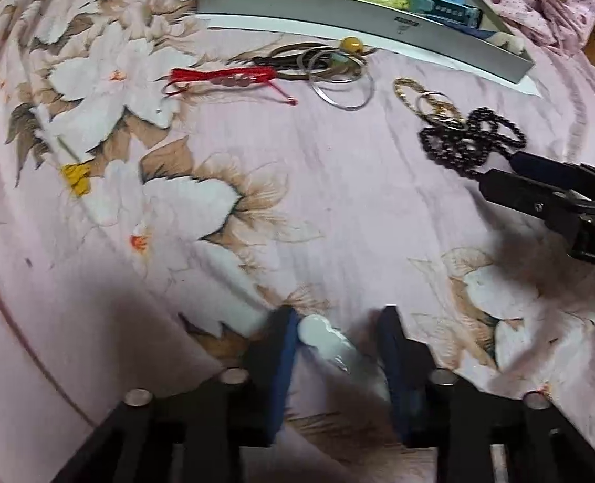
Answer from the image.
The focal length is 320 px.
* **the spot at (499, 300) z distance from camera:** 14.1 cm
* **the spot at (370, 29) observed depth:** 23.6 cm
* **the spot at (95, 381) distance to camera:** 9.1 cm
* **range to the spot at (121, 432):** 5.8 cm
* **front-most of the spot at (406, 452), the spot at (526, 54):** The spot at (406, 452)
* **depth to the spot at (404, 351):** 8.7 cm
